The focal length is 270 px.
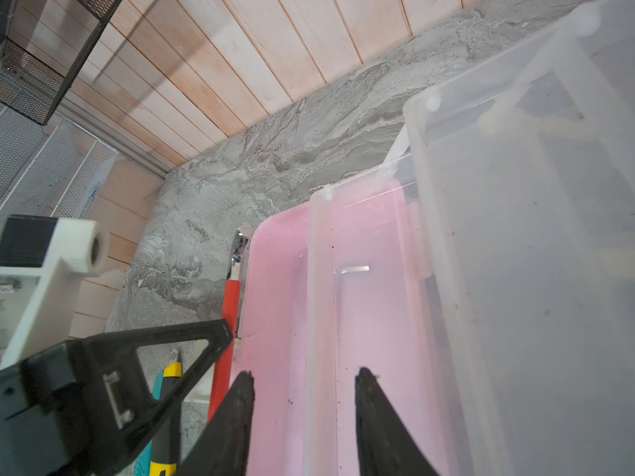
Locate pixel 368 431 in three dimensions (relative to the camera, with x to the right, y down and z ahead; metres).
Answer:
(0.014, 0.052, 0.078)

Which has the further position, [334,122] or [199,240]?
[199,240]

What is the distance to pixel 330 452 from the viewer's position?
14.6cm

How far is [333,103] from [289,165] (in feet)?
0.362

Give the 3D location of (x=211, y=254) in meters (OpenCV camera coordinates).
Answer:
(-0.180, 0.026, 0.436)

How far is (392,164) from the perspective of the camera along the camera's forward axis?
0.578 ft

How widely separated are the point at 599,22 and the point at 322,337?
181 mm

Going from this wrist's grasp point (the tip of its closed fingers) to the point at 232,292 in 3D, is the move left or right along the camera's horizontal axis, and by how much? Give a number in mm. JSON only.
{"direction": "left", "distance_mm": 55}

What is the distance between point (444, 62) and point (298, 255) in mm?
272

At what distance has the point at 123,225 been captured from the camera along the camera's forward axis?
2.250 feet

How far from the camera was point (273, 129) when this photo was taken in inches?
18.90

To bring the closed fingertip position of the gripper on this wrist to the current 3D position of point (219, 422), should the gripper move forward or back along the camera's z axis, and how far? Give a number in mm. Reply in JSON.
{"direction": "back", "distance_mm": 26}

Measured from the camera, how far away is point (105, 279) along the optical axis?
2.106 feet

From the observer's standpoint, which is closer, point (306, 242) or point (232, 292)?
point (232, 292)

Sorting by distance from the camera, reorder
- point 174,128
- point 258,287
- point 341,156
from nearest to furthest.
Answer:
1. point 258,287
2. point 341,156
3. point 174,128

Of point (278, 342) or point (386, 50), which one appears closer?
point (278, 342)

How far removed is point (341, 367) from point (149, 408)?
0.365 ft

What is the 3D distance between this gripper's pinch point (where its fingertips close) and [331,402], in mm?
78

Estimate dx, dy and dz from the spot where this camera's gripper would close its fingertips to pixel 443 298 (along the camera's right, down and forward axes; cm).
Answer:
(5.3, -2.9, 0.4)

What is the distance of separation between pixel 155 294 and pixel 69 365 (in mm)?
425

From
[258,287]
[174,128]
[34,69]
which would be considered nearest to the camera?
[258,287]

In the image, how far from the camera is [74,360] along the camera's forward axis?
0.397 feet

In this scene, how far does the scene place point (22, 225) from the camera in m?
0.144

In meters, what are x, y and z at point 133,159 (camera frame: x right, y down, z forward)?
(-0.511, -0.205, 0.698)

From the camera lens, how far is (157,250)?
0.564 meters

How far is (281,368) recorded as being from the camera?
26.0cm

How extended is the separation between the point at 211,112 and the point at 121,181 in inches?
13.59
